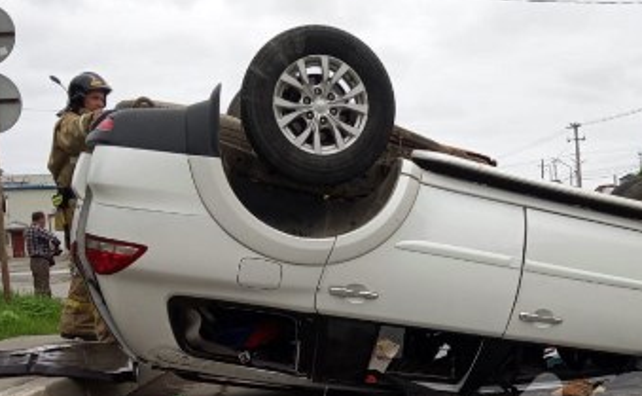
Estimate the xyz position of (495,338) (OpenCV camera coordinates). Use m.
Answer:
(0.94, 0.76, 4.96)

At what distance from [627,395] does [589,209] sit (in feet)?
3.64

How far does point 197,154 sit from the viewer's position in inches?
184

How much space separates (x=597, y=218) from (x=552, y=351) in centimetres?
85

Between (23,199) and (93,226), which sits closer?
(93,226)

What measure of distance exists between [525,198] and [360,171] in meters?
0.96

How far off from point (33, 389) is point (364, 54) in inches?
98.0

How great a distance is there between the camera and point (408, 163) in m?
4.90

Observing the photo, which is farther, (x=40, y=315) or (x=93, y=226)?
(x=40, y=315)

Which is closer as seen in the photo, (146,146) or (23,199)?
(146,146)

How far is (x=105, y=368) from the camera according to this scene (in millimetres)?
5559

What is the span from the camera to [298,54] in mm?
4689

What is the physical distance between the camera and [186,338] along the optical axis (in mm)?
4940

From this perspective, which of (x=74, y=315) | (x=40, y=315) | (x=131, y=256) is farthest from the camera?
(x=40, y=315)

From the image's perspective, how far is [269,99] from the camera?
15.2 ft

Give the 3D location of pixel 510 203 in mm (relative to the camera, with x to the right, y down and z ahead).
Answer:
(1028, 29, 4984)

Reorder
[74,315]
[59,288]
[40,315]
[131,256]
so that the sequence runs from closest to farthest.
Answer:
[131,256] → [74,315] → [40,315] → [59,288]

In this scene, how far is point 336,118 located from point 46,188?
71.5 m

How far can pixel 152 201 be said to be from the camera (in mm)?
4668

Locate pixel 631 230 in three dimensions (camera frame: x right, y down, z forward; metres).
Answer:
(1.77, 0.18, 5.15)

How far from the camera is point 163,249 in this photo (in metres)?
4.65

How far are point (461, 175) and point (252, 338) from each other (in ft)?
4.72

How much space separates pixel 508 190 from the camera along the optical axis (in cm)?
500
